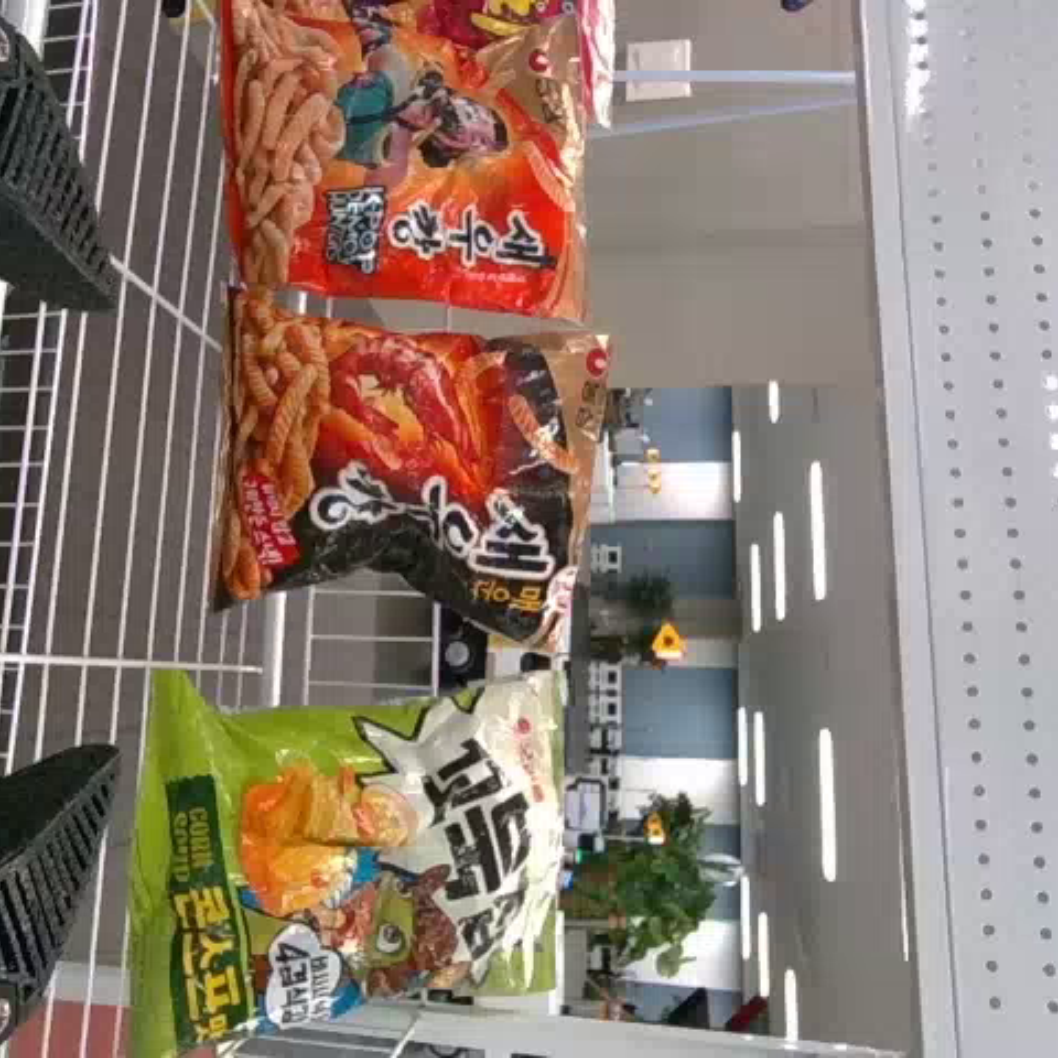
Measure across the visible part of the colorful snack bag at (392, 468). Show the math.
True size: about 18.8 cm
Endpoints: (225, 448), (590, 492)
Apparent size = sqrt((590 - 225)^2 + (492 - 448)^2) = 368 px
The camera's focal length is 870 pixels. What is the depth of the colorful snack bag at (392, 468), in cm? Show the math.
Depth = focal length * true size / apparent size = 870 * 18.8 / 368 = 44.4 cm
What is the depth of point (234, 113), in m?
0.448
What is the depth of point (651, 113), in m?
1.641
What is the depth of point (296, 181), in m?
0.454
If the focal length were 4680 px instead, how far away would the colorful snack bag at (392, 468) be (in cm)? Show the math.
Depth = focal length * true size / apparent size = 4680 * 18.8 / 368 = 239.1 cm
